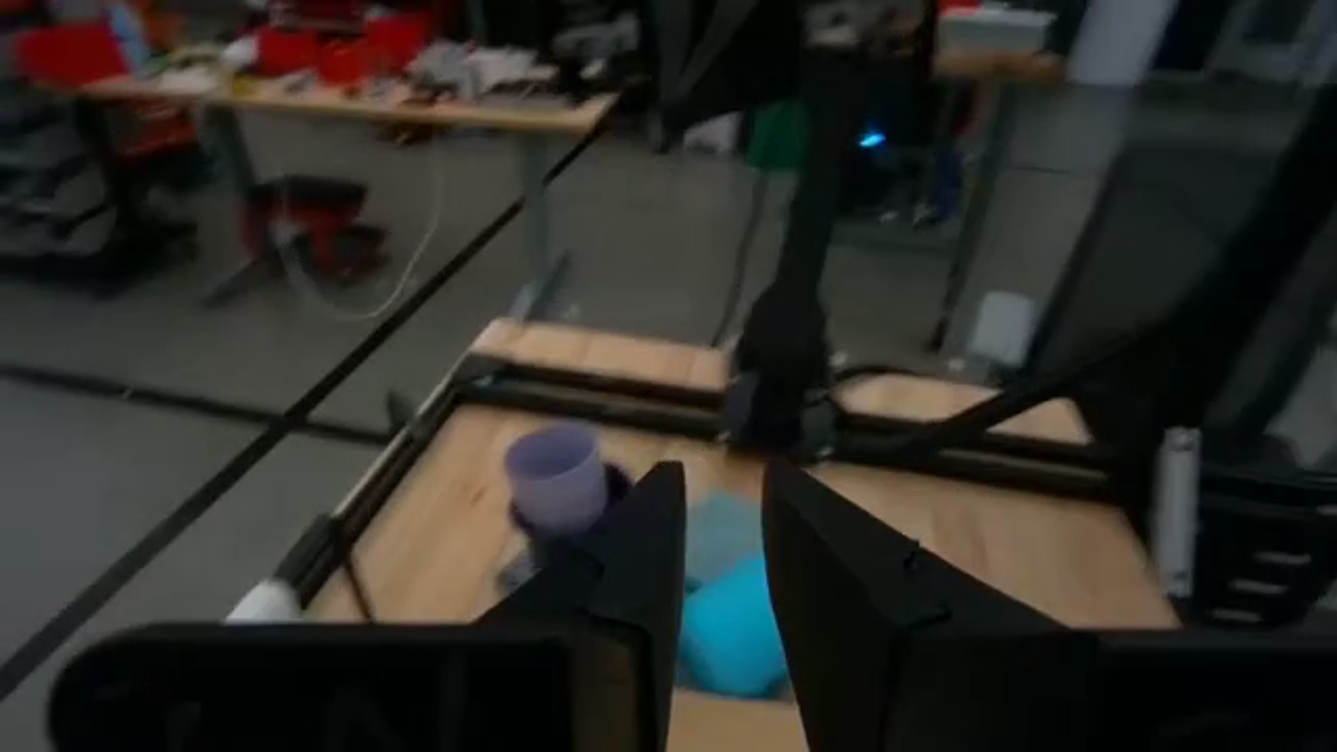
A grasp on the purple tumbler at pixel [540, 477] requires a jaw opening of about 7.1 centimetres.
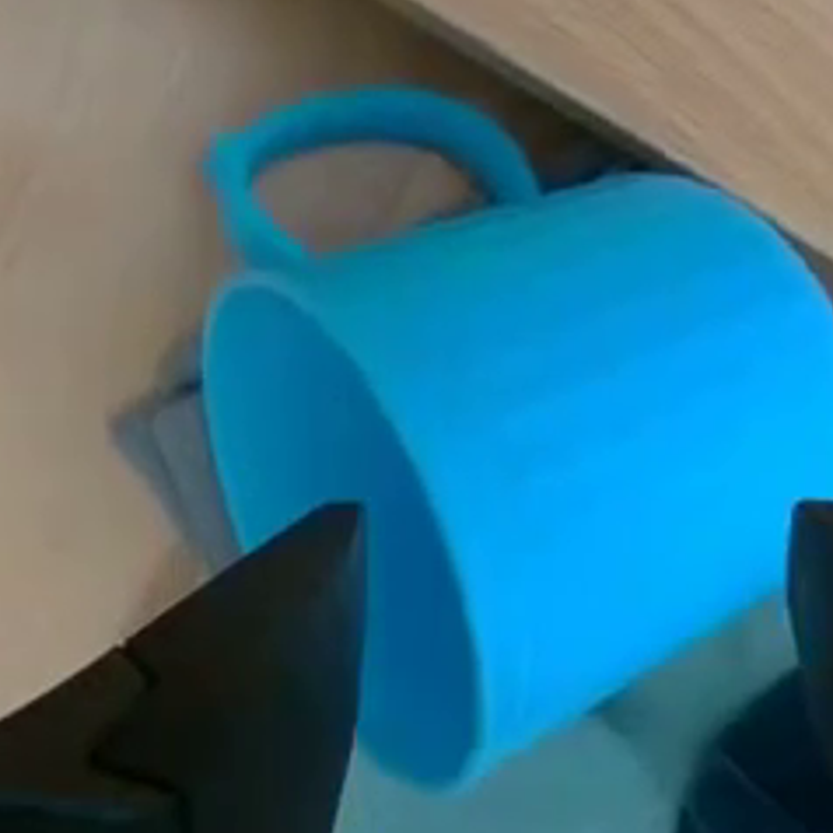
A grasp on the light blue mug at pixel [547, 376] requires a jaw opening of about 10.7 centimetres.
